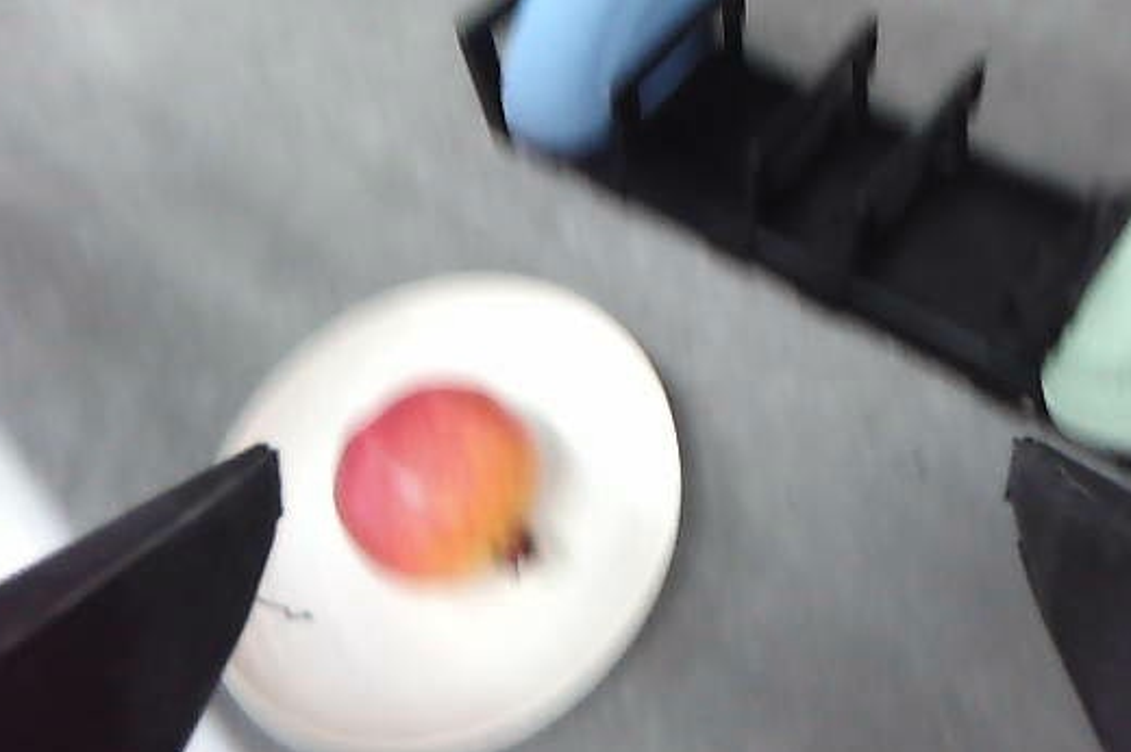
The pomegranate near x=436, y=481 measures 7.3 centimetres across.
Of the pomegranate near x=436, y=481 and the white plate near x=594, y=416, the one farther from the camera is the white plate.
